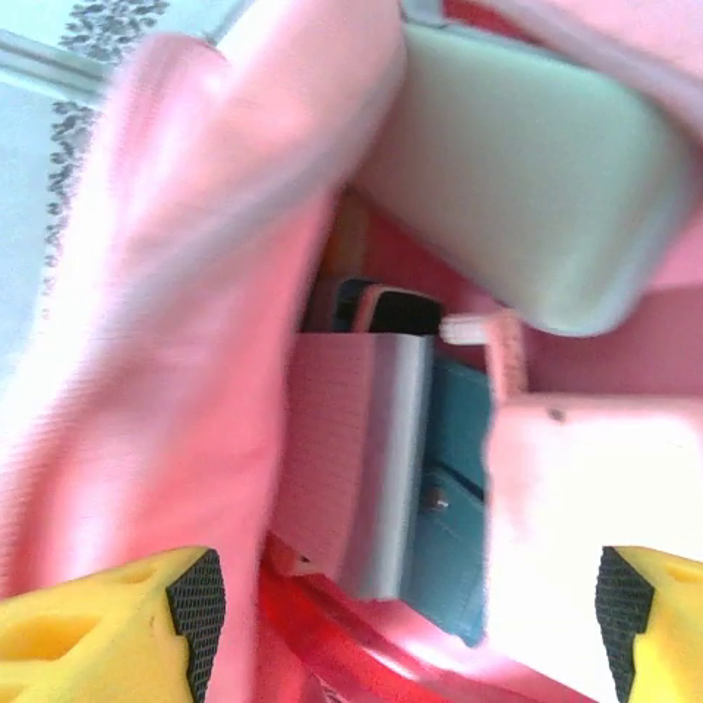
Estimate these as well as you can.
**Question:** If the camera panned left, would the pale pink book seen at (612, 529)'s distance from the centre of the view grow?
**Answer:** yes

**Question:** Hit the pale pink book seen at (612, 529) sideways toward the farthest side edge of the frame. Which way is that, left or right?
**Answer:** left

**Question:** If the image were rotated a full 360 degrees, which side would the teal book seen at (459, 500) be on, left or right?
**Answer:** right

